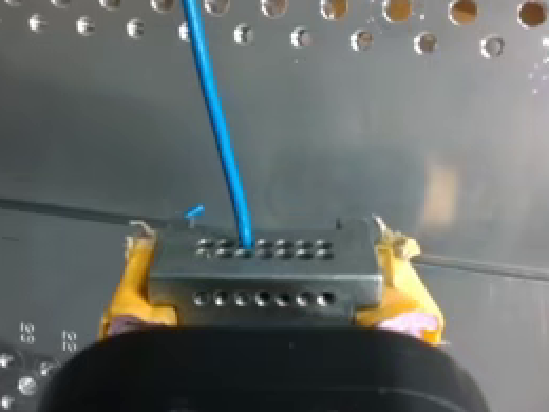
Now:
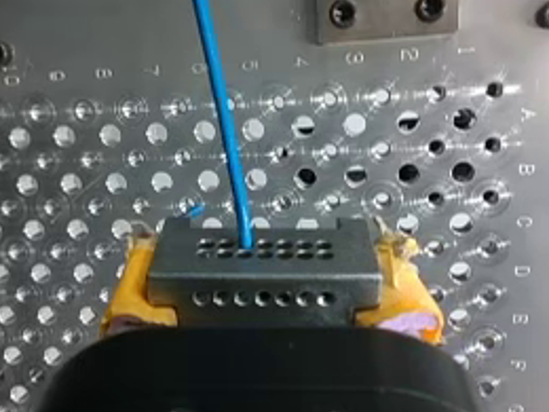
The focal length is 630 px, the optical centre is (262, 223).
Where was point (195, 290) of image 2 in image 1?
moved
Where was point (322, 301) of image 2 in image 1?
moved
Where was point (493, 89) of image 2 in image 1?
out of view
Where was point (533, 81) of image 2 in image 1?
out of view
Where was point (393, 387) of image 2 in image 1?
on the gripper
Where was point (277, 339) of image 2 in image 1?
on the gripper
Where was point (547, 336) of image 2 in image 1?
out of view
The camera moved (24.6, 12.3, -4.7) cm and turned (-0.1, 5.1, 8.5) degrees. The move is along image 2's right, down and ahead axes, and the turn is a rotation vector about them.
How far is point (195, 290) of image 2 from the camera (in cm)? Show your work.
In image 1: it moved, so can't triangulate
Depth ~ 11.9 cm
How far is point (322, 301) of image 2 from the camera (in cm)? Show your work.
In image 1: it moved, so can't triangulate
Depth ~ 11.9 cm
